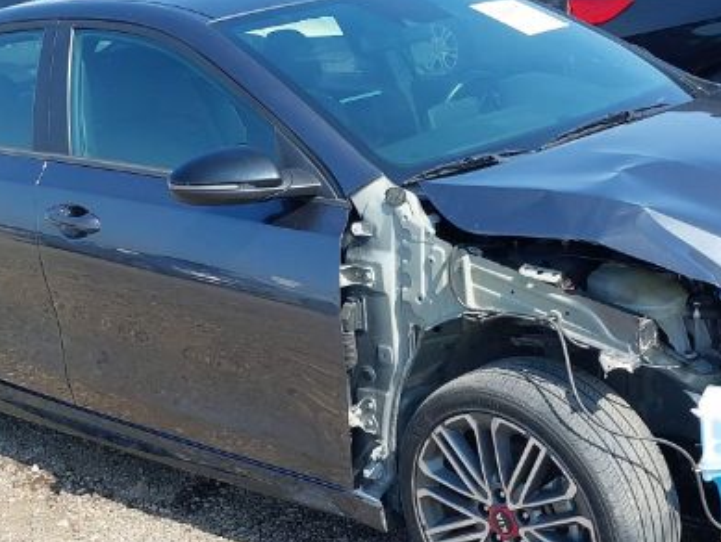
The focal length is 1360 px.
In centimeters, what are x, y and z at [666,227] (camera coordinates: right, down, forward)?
(71, -10, 316)

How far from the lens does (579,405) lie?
329cm

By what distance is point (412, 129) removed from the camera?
153 inches

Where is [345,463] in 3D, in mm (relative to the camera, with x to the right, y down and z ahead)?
(-41, 530, 3762)

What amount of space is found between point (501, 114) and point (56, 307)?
158cm

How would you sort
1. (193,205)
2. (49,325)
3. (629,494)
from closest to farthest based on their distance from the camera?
(629,494)
(193,205)
(49,325)

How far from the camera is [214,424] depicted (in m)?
4.08

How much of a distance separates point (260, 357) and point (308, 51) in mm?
936

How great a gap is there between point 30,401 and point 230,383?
1170 millimetres

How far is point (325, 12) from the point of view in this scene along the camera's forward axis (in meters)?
4.31

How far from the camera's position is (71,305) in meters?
4.42

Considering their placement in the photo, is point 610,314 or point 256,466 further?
point 256,466

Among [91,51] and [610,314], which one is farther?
[91,51]

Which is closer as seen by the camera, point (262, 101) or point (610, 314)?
point (610, 314)

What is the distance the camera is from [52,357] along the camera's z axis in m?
4.60

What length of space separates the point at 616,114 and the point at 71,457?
2460 millimetres

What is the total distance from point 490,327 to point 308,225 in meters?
0.56

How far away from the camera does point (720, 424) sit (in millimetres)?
3081

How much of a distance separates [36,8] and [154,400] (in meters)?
1.47

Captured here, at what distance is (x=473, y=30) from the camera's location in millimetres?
4432

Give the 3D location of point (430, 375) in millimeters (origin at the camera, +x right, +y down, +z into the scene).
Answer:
(190, 282, 3659)

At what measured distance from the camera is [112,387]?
440 cm

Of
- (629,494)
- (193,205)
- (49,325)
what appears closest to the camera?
(629,494)
